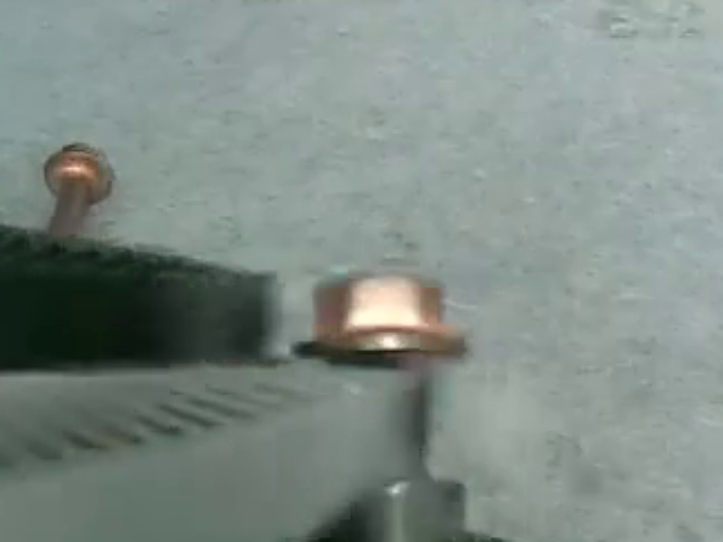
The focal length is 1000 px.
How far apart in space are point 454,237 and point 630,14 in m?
0.162

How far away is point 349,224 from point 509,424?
0.308 feet

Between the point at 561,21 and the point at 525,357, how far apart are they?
193 mm

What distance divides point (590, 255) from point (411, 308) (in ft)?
0.568

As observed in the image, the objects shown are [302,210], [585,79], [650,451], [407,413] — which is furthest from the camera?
[585,79]

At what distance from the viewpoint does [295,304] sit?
0.280m

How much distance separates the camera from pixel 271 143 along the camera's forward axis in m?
0.345

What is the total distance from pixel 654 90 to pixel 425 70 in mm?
84

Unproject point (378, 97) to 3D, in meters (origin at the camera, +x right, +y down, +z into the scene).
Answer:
(0.006, -0.062, 0.366)

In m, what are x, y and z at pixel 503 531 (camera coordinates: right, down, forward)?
(0.031, 0.057, 0.216)

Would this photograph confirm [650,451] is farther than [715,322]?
No

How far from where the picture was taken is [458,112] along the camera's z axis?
1.166 feet

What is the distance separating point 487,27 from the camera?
40.3cm

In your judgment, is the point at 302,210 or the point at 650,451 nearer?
the point at 650,451

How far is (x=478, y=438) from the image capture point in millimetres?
237

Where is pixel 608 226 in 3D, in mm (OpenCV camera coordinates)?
(74, -14, 300)

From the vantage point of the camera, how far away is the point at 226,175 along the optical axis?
0.332m

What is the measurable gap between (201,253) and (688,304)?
14.0cm

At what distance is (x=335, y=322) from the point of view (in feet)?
0.423

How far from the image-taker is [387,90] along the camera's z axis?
0.369m

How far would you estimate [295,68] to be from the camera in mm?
386

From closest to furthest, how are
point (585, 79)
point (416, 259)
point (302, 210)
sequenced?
1. point (416, 259)
2. point (302, 210)
3. point (585, 79)

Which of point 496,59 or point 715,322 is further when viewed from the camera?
point 496,59
